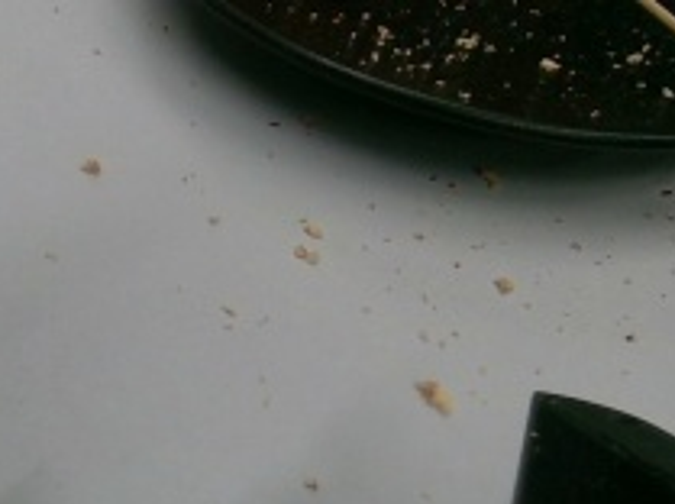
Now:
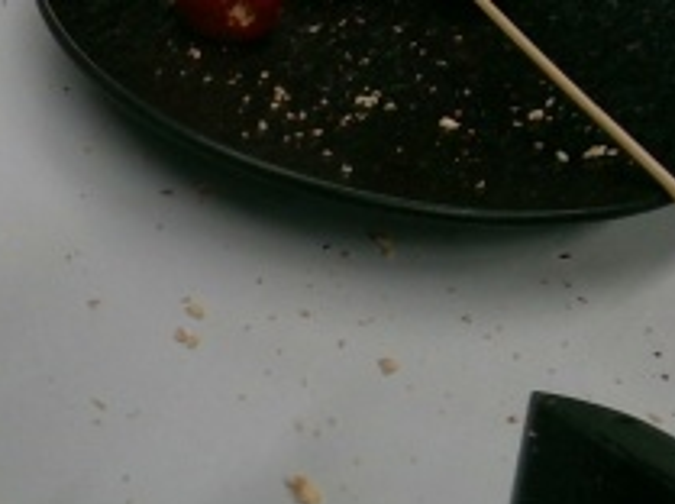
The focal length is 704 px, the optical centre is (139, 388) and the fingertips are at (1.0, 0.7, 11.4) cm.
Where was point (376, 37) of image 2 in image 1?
out of view
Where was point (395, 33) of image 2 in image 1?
out of view
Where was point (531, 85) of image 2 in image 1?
[625, 34]
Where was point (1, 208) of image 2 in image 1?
[113, 133]
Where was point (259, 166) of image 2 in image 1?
[379, 85]
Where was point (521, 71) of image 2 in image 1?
[616, 20]
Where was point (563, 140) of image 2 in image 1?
[665, 81]
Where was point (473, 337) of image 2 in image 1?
[584, 263]
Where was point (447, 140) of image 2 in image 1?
[550, 79]
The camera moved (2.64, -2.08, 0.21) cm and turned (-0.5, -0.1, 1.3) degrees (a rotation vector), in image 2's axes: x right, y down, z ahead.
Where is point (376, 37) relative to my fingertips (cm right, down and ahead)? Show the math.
Same point in image 1: out of view, so can't triangulate
Depth ≈ 20.3 cm
Right of the camera = (x − centre x) × depth / focal length = (376 − 139) × 20.3 / 704 = 6.8 cm
Down from the camera = (y − centre y) × depth / focal length = (37 − 388) × 20.3 / 704 = -10.1 cm
From the fingertips = (right, down, depth) − fingertips = (6.8, -10.1, 20.3) − (1.0, 0.7, 11.4) = (5.8, -10.8, 8.9) cm
Between the fingers? no
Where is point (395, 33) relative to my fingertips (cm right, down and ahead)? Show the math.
Same point in image 1: out of view, so can't triangulate
Depth ≈ 20.5 cm
Right of the camera = (x − centre x) × depth / focal length = (395 − 139) × 20.5 / 704 = 7.5 cm
Down from the camera = (y − centre y) × depth / focal length = (33 − 388) × 20.5 / 704 = -10.3 cm
From the fingertips = (right, down, depth) − fingertips = (7.5, -10.3, 20.5) − (1.0, 0.7, 11.4) = (6.5, -11.0, 9.1) cm
Between the fingers? no
